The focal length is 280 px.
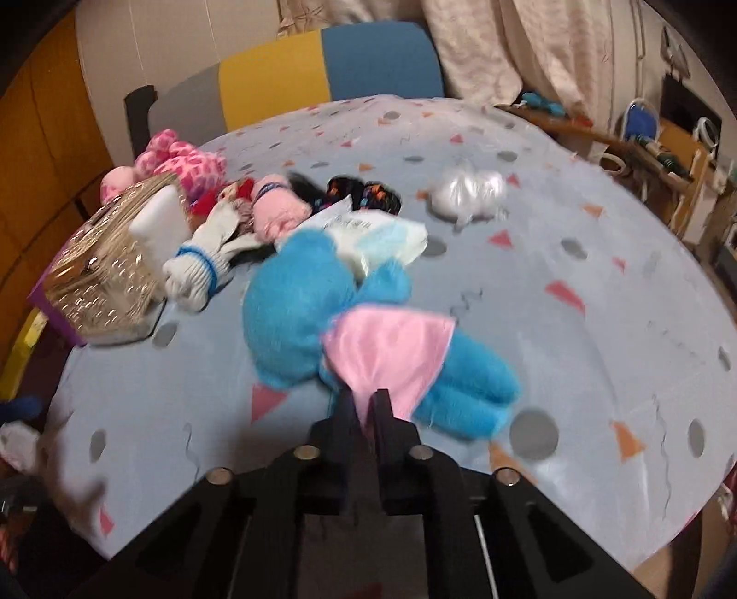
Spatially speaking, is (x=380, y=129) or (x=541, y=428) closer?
(x=541, y=428)

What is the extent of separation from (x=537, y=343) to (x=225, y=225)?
0.28 meters

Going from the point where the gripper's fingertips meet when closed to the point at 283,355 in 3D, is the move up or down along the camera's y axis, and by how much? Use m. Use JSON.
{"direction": "up", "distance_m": 0.020}

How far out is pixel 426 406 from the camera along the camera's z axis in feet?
0.42

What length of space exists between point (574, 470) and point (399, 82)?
1031 millimetres

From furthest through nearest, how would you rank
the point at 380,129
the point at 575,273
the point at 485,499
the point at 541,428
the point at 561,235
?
the point at 380,129, the point at 561,235, the point at 575,273, the point at 541,428, the point at 485,499

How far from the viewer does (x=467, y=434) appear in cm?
12.4

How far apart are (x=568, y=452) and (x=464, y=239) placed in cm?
19.2

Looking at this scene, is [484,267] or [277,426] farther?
[484,267]

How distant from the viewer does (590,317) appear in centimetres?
16.3

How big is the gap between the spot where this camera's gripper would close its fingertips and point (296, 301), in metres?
0.06

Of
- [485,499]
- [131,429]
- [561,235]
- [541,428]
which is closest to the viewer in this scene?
[485,499]

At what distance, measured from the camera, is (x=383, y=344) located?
12.9 cm

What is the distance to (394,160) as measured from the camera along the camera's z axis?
0.36 metres

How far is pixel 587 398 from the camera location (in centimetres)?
12.7

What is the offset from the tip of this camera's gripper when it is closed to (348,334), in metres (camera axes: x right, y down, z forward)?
(-0.007, -0.031, 0.003)

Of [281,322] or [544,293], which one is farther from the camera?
[544,293]

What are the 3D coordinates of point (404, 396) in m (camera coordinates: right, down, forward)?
(0.019, 0.033, 0.121)

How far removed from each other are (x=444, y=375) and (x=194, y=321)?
0.20m

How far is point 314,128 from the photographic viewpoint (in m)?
0.52

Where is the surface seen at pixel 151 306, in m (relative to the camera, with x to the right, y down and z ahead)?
(-0.194, -0.014, 0.209)

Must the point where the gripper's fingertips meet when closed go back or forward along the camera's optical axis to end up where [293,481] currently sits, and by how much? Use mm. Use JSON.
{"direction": "back", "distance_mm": 66}

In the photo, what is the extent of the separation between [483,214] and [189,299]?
27.7 centimetres

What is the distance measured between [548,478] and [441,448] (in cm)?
6.2

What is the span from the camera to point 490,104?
0.67m

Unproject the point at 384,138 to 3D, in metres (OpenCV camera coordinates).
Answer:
(0.038, -0.310, 0.405)

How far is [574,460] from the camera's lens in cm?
10.7
